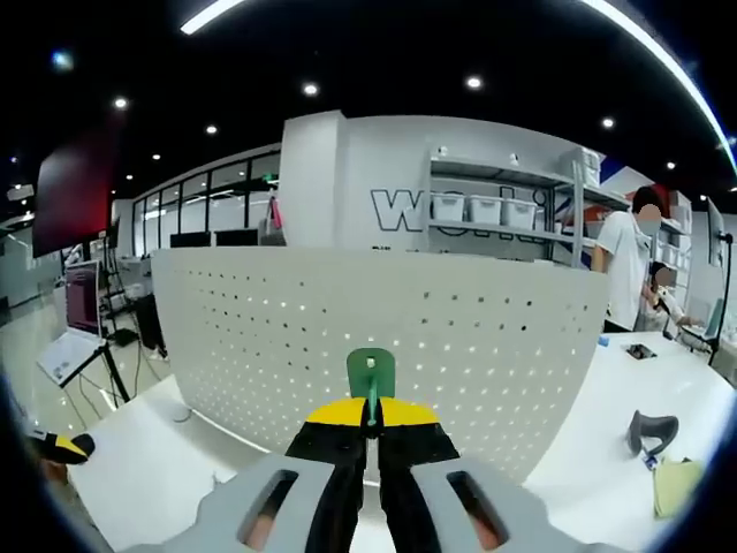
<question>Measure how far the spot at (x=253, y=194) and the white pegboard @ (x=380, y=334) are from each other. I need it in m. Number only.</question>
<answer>3.9</answer>
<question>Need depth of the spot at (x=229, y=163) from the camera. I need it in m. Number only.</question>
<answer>3.3</answer>
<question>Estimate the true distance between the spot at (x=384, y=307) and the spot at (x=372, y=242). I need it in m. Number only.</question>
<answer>2.5</answer>
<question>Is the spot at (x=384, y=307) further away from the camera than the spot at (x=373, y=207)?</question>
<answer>No</answer>
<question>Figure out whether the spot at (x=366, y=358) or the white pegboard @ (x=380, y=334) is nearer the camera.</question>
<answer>spot at (x=366, y=358)</answer>
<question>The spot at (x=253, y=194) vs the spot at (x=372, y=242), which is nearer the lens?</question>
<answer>spot at (x=372, y=242)</answer>
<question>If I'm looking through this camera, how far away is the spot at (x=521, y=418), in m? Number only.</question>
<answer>0.2</answer>
